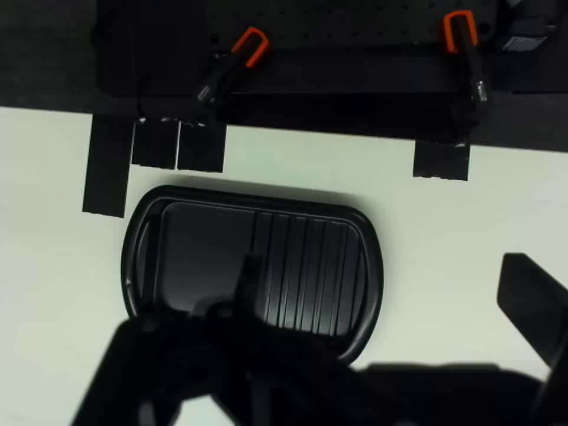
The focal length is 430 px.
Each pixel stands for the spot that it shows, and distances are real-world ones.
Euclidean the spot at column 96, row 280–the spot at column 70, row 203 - 8.9 centimeters.
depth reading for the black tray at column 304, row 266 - 43.0 centimeters.
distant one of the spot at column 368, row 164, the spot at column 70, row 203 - The spot at column 70, row 203.
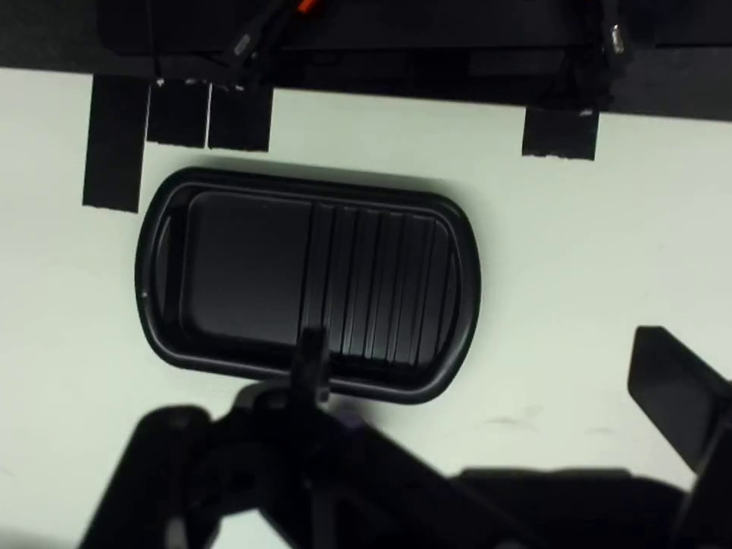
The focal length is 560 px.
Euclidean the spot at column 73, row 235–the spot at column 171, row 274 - 9.8 centimeters.
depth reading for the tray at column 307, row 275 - 43.2 centimeters.
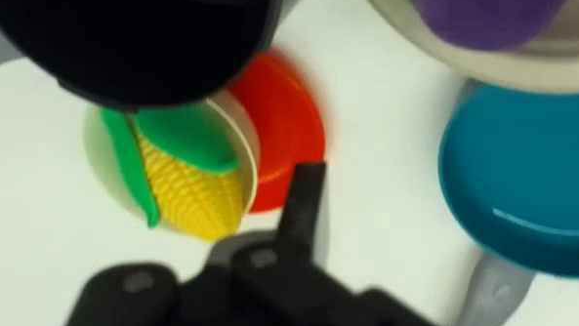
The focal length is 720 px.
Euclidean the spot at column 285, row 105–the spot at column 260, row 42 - 10.1 centimeters.
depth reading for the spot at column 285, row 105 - 32.1 centimeters.
